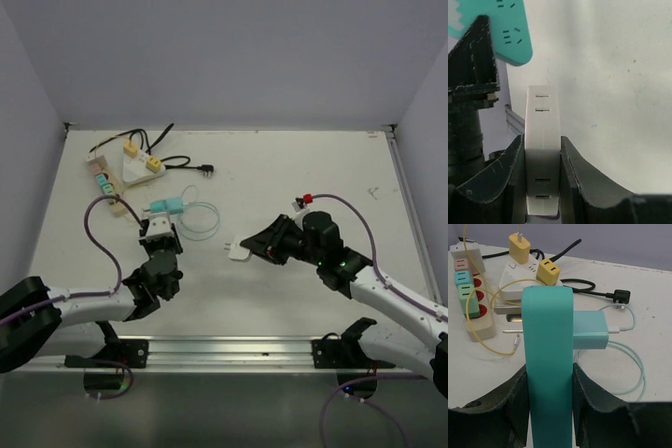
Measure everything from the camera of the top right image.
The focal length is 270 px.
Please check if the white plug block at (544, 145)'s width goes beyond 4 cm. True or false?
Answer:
false
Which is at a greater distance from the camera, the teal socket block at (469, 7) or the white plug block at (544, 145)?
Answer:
teal socket block
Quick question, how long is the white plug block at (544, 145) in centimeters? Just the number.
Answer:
6.8
